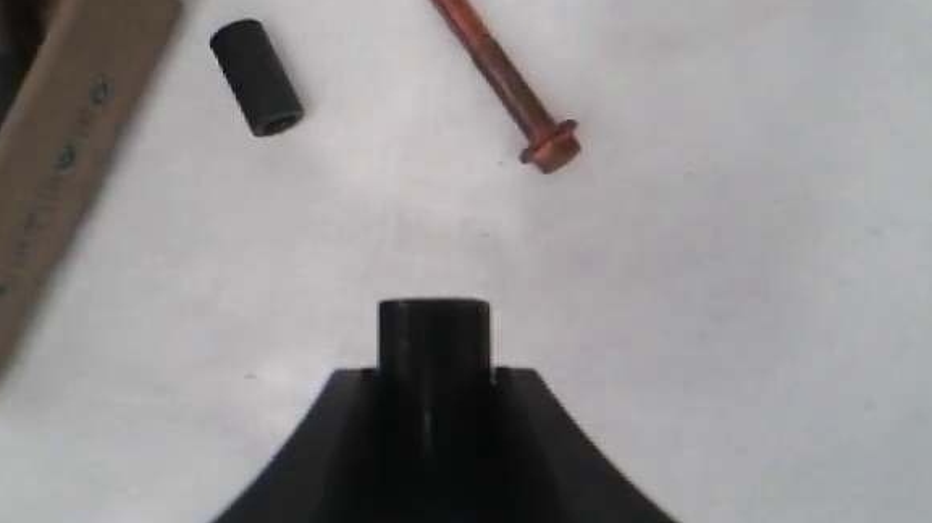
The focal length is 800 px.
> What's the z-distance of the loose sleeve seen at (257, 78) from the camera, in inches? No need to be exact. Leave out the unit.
10
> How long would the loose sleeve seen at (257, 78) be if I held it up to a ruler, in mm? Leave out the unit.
39
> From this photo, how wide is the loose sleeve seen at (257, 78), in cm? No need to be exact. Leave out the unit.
2
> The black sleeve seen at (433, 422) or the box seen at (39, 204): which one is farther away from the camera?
box
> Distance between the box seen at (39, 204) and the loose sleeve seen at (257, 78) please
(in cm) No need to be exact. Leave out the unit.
8
